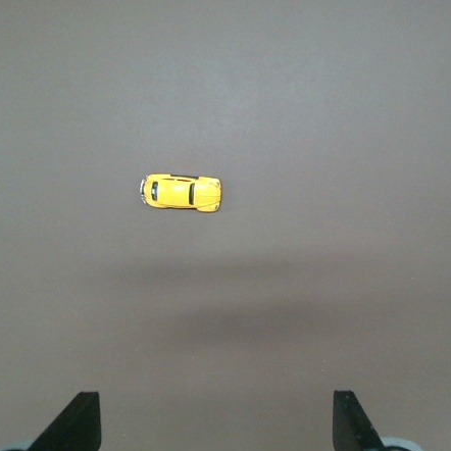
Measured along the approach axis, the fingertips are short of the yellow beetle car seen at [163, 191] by 38 centimetres.
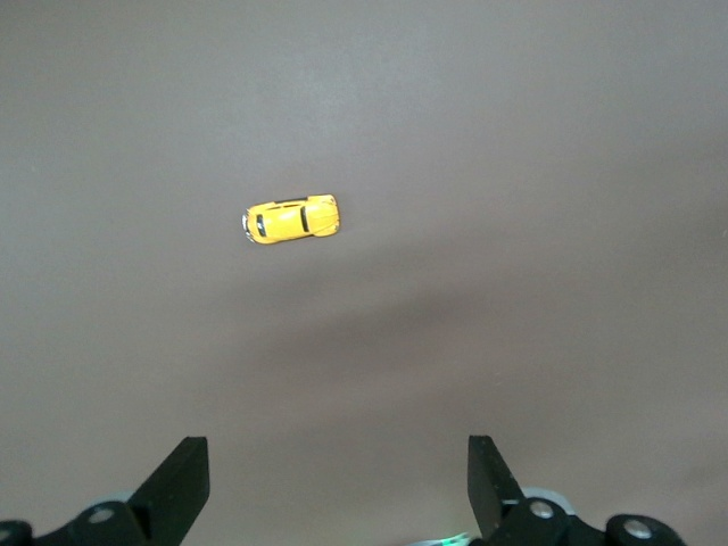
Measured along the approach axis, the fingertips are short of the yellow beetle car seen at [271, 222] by 35 centimetres.
